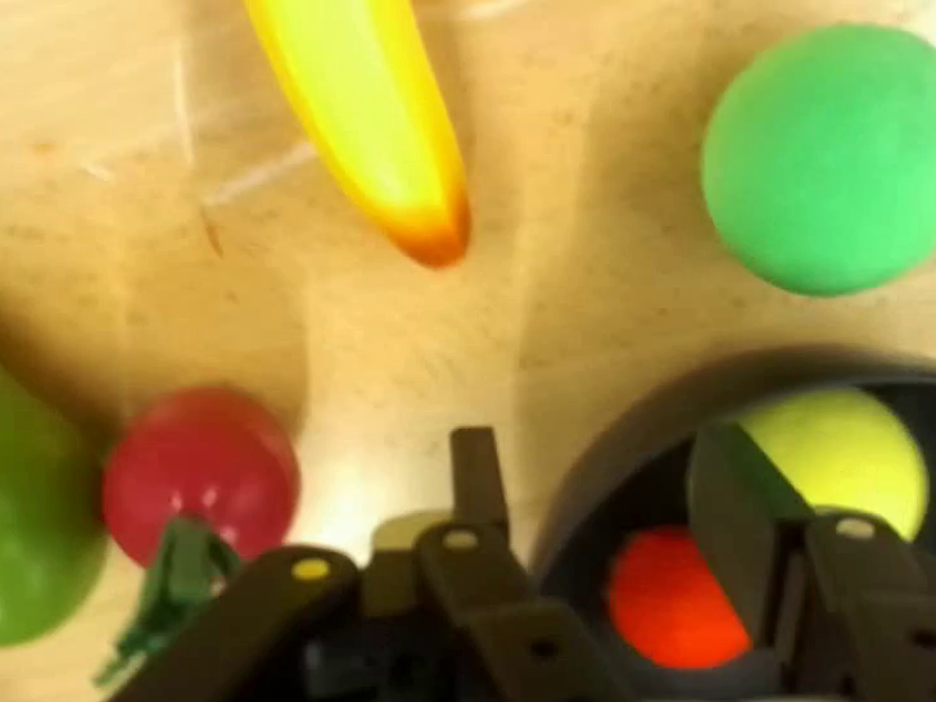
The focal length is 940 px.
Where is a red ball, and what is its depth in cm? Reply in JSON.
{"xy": [200, 463], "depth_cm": 23.2}
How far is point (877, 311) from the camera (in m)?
0.27
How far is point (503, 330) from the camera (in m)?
0.27
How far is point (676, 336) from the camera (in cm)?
27.3
